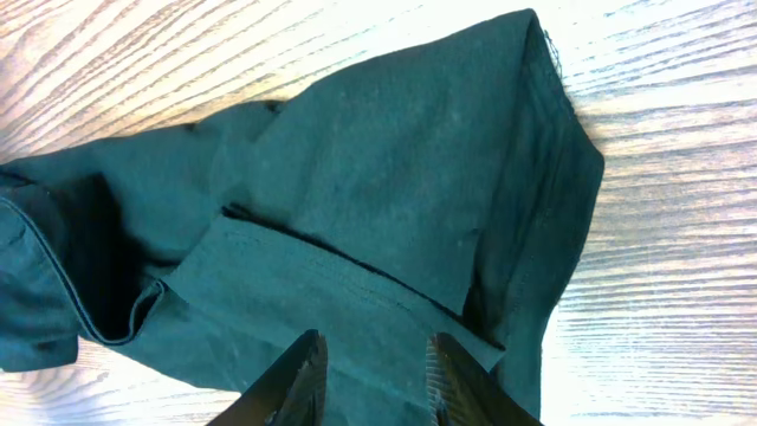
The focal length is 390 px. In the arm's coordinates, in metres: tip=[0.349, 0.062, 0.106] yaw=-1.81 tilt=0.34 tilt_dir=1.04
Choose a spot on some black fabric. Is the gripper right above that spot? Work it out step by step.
Black fabric: at (363, 212)
Going straight down, the gripper lands at: (437, 231)
Offset right in the image ≈ -0.034 m
Offset up in the image ≈ 0.006 m
Image right, in the arm's axes = (cos(yaw), sin(yaw)) = (cos(-1.81), sin(-1.81)) = (-0.237, -0.972)
Image up, in the arm's axes = (-sin(yaw), cos(yaw)) = (0.972, -0.237)
Move = offset right × image right + offset up × image up = -0.034 × (-0.237, -0.972) + 0.006 × (0.972, -0.237) = (0.014, 0.032) m
Target = tip + move = (0.349, 0.062) + (0.014, 0.032) = (0.363, 0.094) m
Length of the move = √(0.014² + 0.032²) = 0.035 m
Lined up (within 0.02 m)? 0.035 ≥ 0.02, so no
